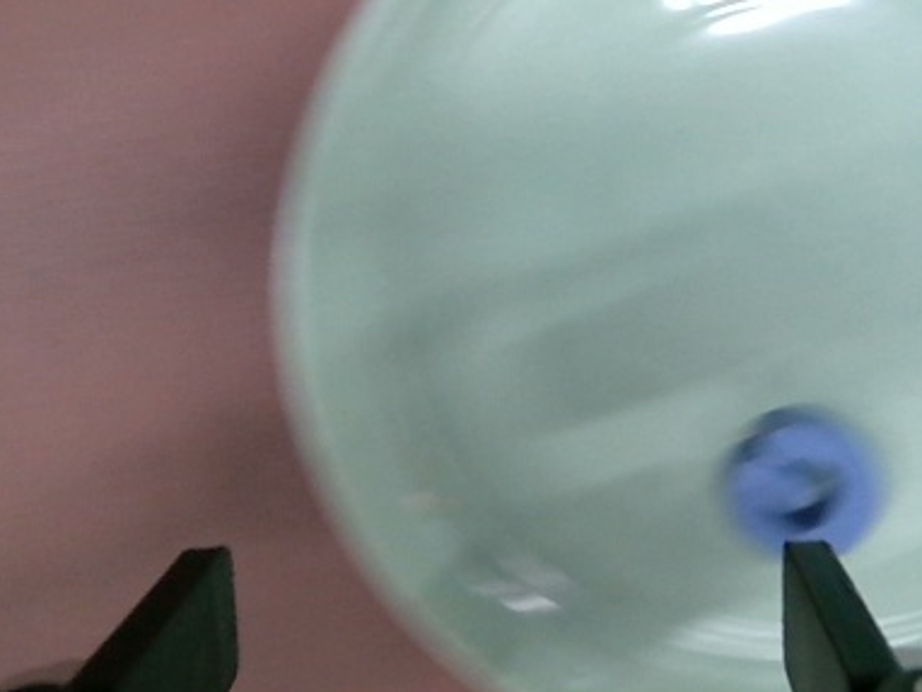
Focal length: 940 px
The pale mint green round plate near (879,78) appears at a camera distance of seven inches.
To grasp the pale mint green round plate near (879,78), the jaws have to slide right.
